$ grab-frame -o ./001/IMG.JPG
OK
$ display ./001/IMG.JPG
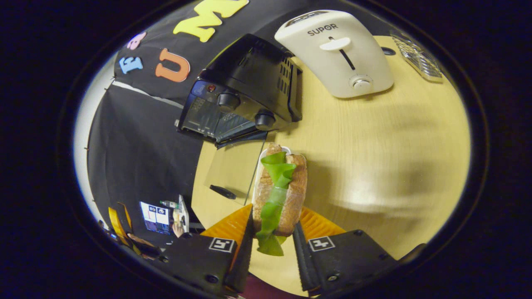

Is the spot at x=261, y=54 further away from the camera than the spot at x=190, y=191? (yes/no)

No

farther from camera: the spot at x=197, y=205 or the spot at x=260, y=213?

The spot at x=197, y=205

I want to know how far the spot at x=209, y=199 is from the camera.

49.4 centimeters

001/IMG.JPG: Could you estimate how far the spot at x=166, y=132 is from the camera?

111.3 centimeters

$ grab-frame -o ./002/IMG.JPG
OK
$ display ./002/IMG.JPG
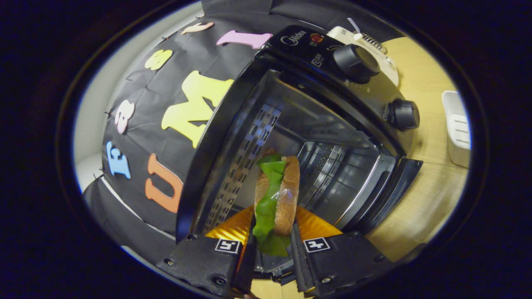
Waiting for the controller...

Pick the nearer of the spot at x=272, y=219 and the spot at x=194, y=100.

The spot at x=272, y=219

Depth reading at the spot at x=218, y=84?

48.2 centimeters

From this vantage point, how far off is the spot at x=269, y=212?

9.3 centimeters

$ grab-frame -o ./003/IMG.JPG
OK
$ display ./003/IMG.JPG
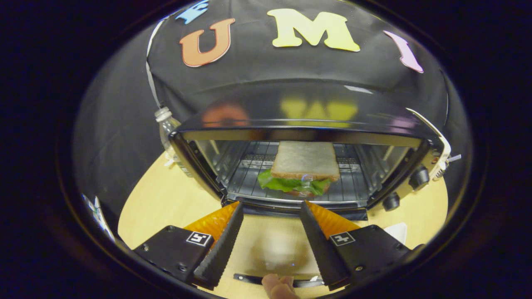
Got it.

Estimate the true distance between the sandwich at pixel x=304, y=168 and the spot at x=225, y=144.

12.8 centimeters

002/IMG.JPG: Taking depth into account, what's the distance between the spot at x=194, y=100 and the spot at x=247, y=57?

32.7 centimeters

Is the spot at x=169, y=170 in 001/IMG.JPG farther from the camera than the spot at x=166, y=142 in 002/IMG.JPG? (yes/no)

Yes

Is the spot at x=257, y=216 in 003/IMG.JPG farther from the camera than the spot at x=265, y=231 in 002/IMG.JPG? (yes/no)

Yes

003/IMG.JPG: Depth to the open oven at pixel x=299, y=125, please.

9.6 centimeters

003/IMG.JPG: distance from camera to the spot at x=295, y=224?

20.1 centimeters

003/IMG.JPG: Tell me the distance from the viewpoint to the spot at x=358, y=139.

8.7 centimeters

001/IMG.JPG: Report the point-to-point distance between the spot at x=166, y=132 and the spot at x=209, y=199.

114.8 centimeters

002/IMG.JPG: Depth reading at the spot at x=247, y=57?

45.2 centimeters

